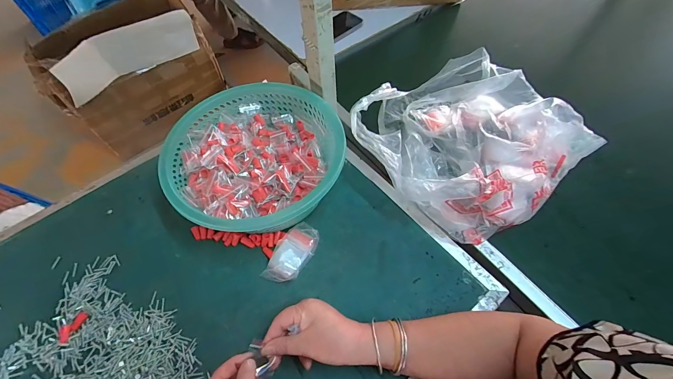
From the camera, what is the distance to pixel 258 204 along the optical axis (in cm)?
46.6

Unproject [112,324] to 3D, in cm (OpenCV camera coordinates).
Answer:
(-31.6, 19.1, 44.1)

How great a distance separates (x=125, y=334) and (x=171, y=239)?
144mm

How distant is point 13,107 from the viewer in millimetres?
1611

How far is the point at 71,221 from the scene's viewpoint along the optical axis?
543 millimetres

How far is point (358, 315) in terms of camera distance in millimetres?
440

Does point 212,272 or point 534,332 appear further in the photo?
point 212,272

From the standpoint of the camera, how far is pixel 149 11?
1.484 meters

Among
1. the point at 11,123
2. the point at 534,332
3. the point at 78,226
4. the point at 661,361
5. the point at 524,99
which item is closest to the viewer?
the point at 661,361

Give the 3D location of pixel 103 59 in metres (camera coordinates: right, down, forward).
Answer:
(-0.832, -0.464, 1.118)

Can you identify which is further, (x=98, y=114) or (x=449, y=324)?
(x=98, y=114)

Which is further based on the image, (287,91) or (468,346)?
(287,91)

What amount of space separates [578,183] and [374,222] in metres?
0.349

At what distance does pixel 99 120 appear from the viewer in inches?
50.85

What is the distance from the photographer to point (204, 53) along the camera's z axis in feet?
4.696

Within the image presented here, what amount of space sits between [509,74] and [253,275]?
22.65 inches

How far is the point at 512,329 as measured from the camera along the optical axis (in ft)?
1.205

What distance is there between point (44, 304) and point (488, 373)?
0.617 m

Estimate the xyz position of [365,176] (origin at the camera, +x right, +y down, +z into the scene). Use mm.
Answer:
(53, -23, 565)

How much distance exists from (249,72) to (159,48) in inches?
21.91

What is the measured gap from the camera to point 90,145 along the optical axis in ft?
5.425

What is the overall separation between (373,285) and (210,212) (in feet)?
0.863

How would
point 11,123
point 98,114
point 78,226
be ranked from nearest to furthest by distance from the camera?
point 78,226 < point 98,114 < point 11,123
